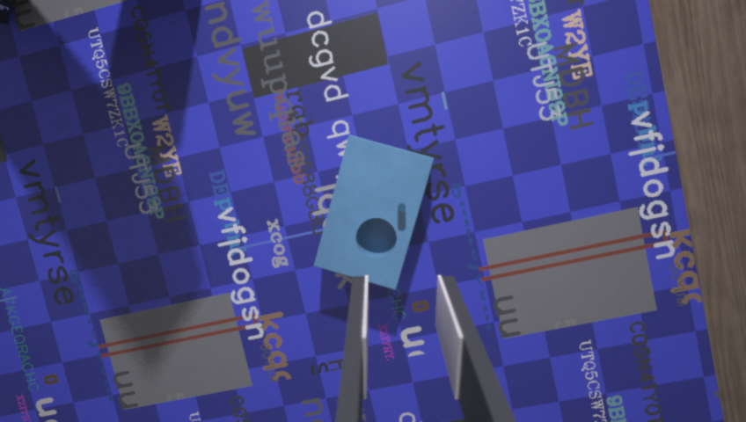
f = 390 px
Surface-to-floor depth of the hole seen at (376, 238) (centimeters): 1.8 centimeters
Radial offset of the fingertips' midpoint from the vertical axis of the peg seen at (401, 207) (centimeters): 2.6 centimeters
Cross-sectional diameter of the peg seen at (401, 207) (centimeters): 0.5 centimeters
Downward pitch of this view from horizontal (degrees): 84°
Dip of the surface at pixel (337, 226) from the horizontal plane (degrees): 0°
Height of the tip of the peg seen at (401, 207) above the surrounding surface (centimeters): 0.9 centimeters
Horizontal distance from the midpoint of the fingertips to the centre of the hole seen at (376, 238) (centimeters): 1.8 centimeters
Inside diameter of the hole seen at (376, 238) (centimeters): 2.6 centimeters
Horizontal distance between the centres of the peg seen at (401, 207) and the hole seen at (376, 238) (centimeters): 2.6 centimeters
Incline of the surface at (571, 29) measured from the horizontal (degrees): 0°
